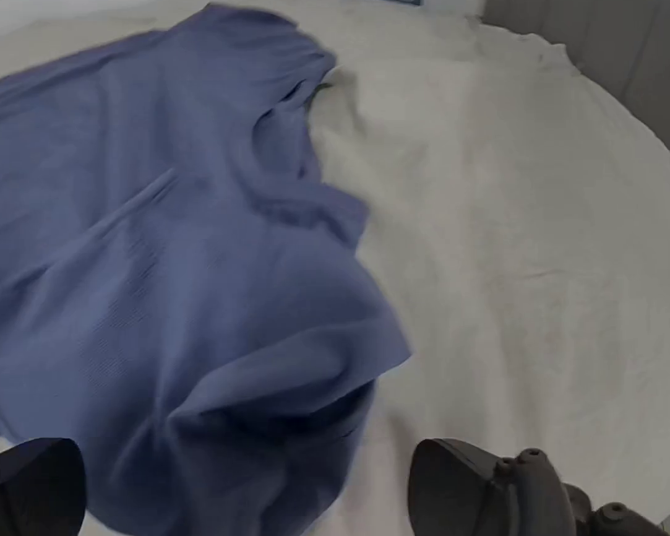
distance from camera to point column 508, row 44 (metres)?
0.594 m
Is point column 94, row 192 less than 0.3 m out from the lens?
yep
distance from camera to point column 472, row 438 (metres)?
0.144 m
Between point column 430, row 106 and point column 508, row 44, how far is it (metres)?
0.502 m
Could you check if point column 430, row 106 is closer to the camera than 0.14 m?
nope
